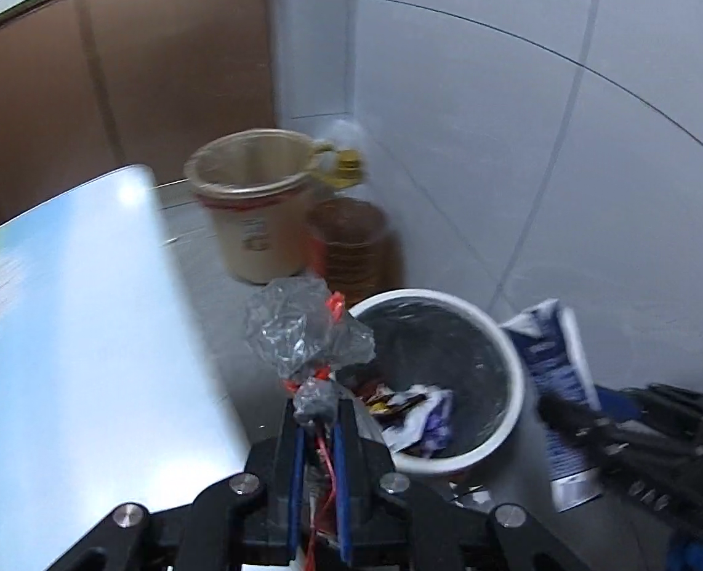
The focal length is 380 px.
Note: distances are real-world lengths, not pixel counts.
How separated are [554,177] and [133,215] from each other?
1.325 ft

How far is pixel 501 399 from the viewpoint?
1.439ft

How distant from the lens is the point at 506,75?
35.5cm

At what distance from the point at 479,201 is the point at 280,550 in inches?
19.14

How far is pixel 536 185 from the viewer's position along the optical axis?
37.0 centimetres

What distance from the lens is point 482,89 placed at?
403mm

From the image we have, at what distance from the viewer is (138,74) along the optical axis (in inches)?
28.88

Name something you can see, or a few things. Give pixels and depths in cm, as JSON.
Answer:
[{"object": "crumpled plastic wrapper", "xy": [306, 333], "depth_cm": 11.4}]

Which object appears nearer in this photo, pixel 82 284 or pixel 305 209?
pixel 82 284

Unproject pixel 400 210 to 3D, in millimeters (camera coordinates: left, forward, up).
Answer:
(-97, 729, 147)

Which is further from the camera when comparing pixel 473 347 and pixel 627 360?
pixel 473 347

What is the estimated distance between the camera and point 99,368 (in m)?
0.189

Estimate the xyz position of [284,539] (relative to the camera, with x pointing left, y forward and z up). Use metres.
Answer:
(0.013, 0.063, -0.051)

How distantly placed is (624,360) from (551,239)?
0.149m

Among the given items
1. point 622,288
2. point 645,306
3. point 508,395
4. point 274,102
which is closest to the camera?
point 645,306

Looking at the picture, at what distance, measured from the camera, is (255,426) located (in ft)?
2.059

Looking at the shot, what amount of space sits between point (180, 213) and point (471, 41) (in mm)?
928

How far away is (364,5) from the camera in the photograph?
1.997 ft
